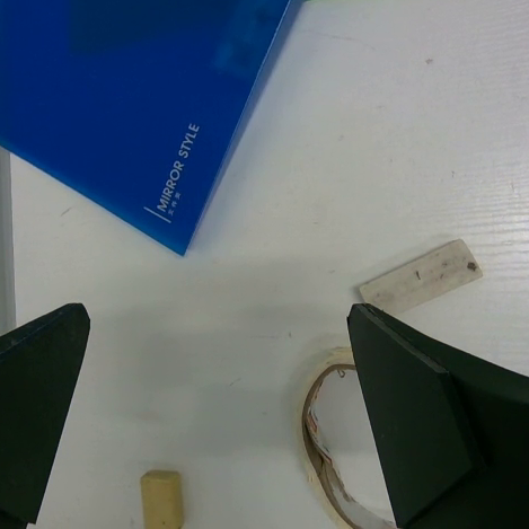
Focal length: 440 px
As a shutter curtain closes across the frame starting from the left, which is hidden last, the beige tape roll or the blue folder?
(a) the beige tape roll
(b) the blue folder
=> (a)
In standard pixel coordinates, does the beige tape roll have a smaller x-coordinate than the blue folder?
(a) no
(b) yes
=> (a)
